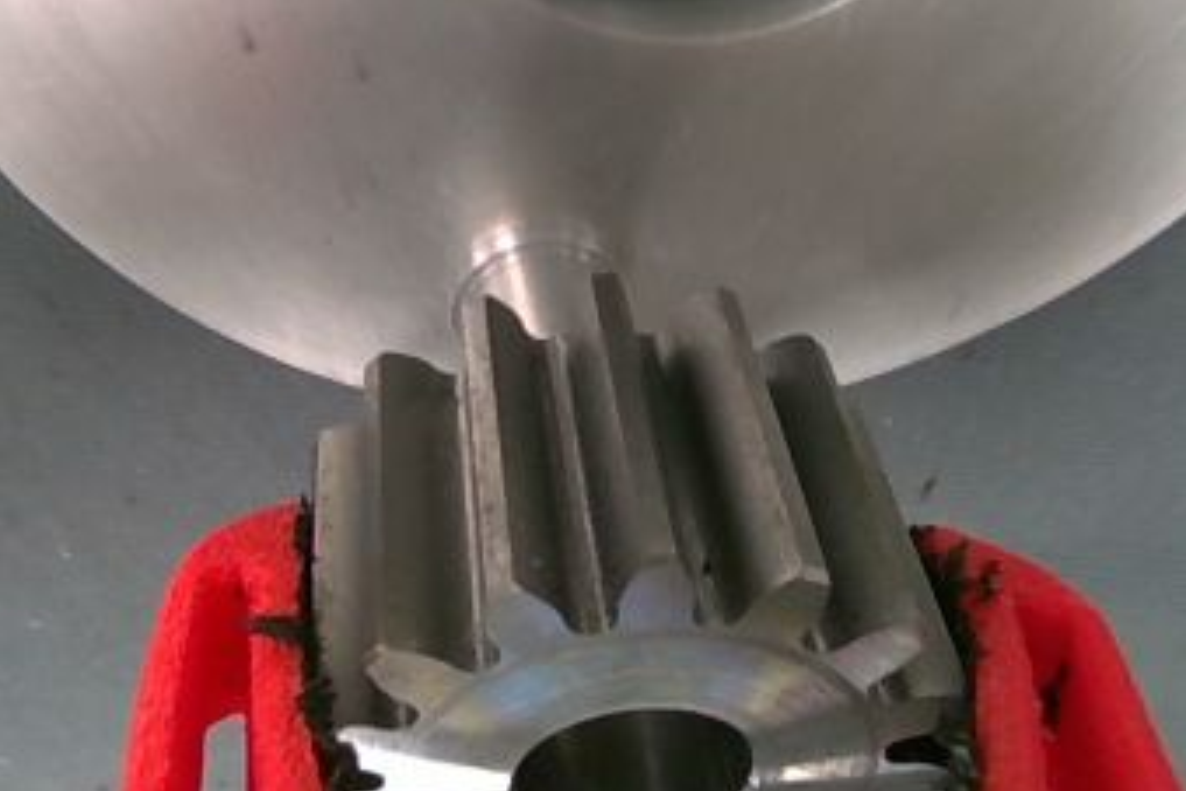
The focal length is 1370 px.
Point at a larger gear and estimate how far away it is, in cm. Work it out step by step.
Location: (634, 638)
Edges: (325, 648), (913, 559)
Apparent size = sqrt((913 - 325)^2 + (648 - 559)^2) = 595 px
Real size ≈ 3.6 cm
Depth = focal length * real size / apparent size = 1370 * 3.6 / 595 = 8.3 cm
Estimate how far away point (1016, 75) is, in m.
0.123
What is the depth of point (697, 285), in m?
0.132
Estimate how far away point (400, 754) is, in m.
0.082
